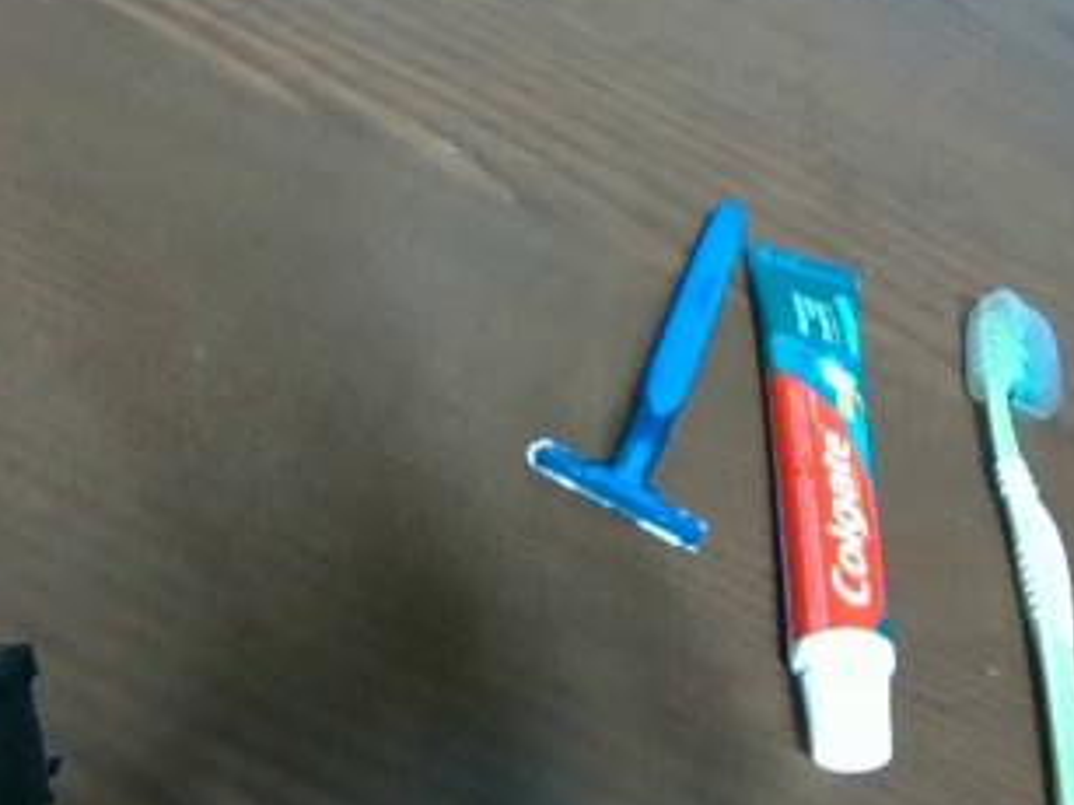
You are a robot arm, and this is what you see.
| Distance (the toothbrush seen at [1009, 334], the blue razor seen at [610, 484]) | 6 inches |
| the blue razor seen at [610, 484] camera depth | 10 inches |
